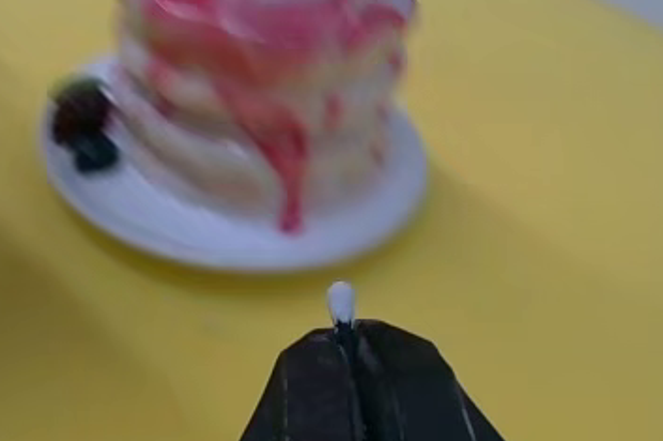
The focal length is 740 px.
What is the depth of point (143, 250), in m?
0.210
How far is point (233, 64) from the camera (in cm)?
18.1
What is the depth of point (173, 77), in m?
0.190
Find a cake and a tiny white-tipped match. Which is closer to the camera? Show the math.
Cake: at (252, 85), depth ≈ 18.3 cm
Tiny white-tipped match: at (339, 293), depth ≈ 11.8 cm
Comparison: 11.8 < 18.3
Closer to the camera: tiny white-tipped match
